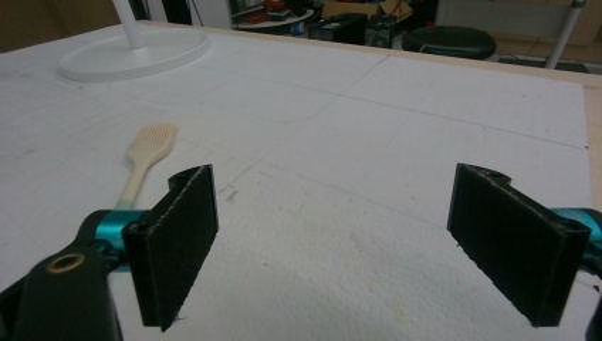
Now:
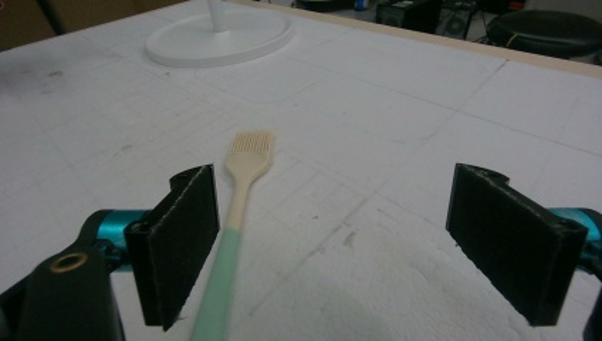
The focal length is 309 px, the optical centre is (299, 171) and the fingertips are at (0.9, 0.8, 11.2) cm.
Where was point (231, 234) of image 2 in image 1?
[124, 205]
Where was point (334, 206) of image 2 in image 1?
[222, 174]
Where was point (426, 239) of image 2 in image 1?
[297, 189]
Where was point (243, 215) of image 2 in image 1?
[138, 190]
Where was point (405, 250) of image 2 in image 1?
[278, 199]
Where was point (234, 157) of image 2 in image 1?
[137, 147]
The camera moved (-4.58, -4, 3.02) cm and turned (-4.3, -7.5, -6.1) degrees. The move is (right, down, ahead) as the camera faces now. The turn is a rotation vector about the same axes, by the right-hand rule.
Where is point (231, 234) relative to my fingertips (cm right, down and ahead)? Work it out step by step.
Same point in image 1: (124, 205)
Lens distortion: small
Corrected for the turn = (124, 205) rotated by (4.3, 7.5, 6.1) degrees = (173, 165)
Shift in y = 165 - 234 = -69 px
Pixels from centre = 165 - 171 = -6 px
Depth = (focal length · move down - pixels from centre · move ahead) / shift = (309 · (-4) - (-6) · 3.02) / (-69) = (-1236 - (-18.12)) / (-69) = -1217.88 / (-69) = 17.7 cm
Right of the camera = (x - centre x) · depth / focal length = (231 - 299) · 17.7 / 309 = -3.9 cm
Down from the camera = (y - centre y) · depth / focal length = (234 - 171) · 17.7 / 309 = 3.6 cm
Offset = (right, down, depth) - fingertips = (-3.9, 3.6, 17.7) - (0.9, 0.8, 11.2) = (-4.8, 2.8, 6.5) cm
If I closed now, would that point be between the fingertips? no
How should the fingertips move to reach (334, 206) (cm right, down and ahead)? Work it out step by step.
Same point in image 1: (222, 174)
Lens distortion: small
Corrected for the turn = (222, 174) rotated by (4.3, 7.5, 6.1) degrees = (265, 145)
Shift in x = 265 - 334 = -69 px
Pixels from centre = 265 - 299 = -34 px
Depth = (focal length · move right - pixels from centre · move ahead) / shift = (309 · (-4.58) - (-34) · 3.02) / (-69) = (-1415.22 - (-102.68)) / (-69) = -1312.54 / (-69) = 19.0 cm
Right of the camera = (x - centre x) · depth / focal length = (334 - 299) · 19.0 / 309 = 2.2 cm
Down from the camera = (y - centre y) · depth / focal length = (206 - 171) · 19.0 / 309 = 2.2 cm
Offset = (right, down, depth) - fingertips = (2.2, 2.2, 19.0) - (0.9, 0.8, 11.2) = (1.3, 1.4, 7.8) cm
If I closed now, would that point be between the fingertips? no
